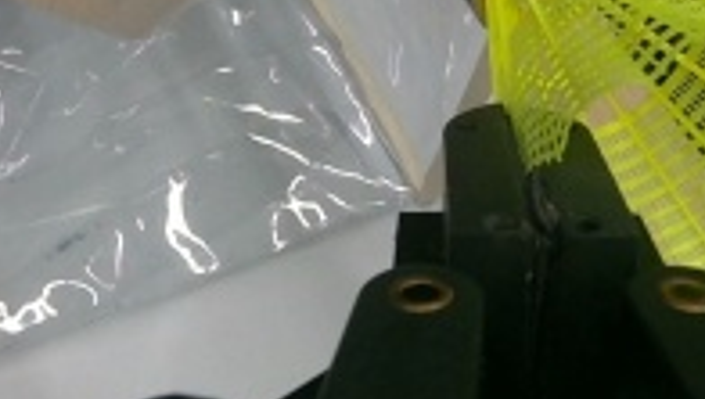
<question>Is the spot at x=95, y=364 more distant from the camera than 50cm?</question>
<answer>no</answer>
